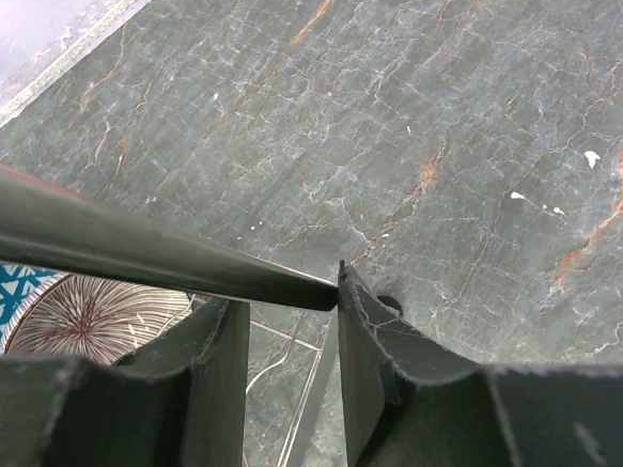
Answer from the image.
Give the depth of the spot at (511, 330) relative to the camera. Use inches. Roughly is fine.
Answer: 10
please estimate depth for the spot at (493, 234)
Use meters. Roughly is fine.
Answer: 0.26
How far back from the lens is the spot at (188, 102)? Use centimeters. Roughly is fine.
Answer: 38
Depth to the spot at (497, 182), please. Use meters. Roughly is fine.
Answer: 0.27
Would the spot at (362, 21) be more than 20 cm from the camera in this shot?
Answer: Yes.
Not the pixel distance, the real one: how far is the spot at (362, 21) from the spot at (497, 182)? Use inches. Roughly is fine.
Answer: 7
